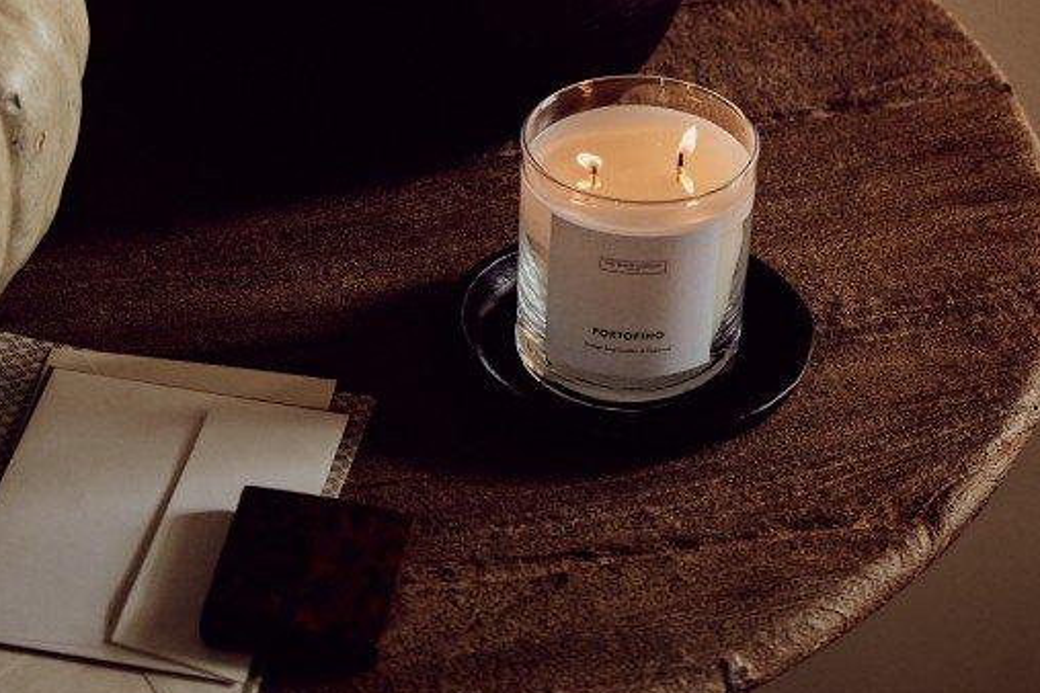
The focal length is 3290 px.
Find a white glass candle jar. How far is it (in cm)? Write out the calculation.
Pixel: (634, 236)
Edges: (616, 402), (651, 76)
Span in pixels = √((651 - 616)² + (402 - 76)²) = 328 px
True span ≈ 12.3 cm
Distance = focal length · true span / span in pixels = 3290 · 12.3 / 328 = 123.4 cm
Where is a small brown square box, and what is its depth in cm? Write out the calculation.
Pixel: (304, 579)
Edges: (202, 620), (405, 540)
Span in pixels = √((405 - 202)² + (620 - 540)²) = 218 px
True span ≈ 7.6 cm
Distance = focal length · true span / span in pixels = 3290 · 7.6 / 218 = 114.7 cm
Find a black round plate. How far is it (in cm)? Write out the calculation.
Pixel: (661, 421)
Edges: (472, 355), (805, 372)
Span in pixels = √((805 - 472)² + (372 - 355)²) = 333 px
True span ≈ 12.6 cm
Distance = focal length · true span / span in pixels = 3290 · 12.6 / 333 = 124.5 cm
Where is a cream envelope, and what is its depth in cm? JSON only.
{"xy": [78, 515], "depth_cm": 118.2}
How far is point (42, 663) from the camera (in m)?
1.126
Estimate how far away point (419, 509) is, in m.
1.199
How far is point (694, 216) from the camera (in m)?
1.210
